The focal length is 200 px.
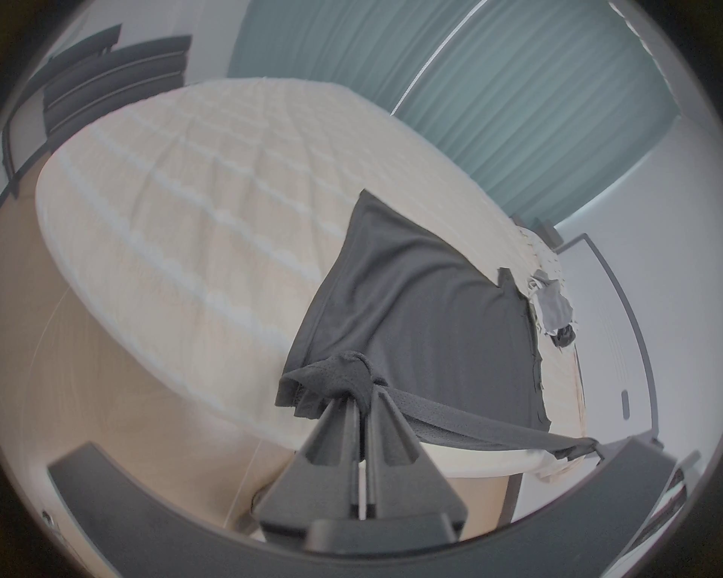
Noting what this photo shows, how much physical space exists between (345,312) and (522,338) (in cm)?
47.4

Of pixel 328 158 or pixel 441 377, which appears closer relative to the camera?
pixel 441 377

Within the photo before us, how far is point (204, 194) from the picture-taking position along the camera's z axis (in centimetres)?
16.9

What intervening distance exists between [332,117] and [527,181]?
1.691m

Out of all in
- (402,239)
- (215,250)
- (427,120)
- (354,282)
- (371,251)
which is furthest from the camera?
(427,120)

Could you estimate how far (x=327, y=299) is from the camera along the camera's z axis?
0.193 m

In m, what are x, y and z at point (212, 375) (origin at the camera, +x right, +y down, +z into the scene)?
(-0.112, 0.065, 0.120)

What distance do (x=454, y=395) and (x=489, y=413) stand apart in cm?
8.6

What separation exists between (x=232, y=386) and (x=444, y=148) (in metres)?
1.751

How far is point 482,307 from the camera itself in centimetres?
34.5

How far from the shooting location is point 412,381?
197 millimetres

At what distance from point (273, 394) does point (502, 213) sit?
150.5 centimetres

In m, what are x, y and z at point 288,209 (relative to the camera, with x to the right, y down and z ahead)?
(-0.087, -0.097, 0.221)

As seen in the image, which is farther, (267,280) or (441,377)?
(441,377)

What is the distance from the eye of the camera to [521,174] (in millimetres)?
1161

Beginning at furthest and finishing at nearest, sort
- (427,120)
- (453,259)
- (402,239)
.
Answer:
(427,120), (453,259), (402,239)

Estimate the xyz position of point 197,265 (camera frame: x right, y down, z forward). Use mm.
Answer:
(-142, -21, 142)

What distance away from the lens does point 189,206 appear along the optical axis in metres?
0.155

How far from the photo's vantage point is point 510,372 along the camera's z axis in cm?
29.9

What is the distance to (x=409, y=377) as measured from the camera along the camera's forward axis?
197 millimetres

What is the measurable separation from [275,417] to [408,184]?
0.502 meters

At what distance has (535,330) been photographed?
439 mm
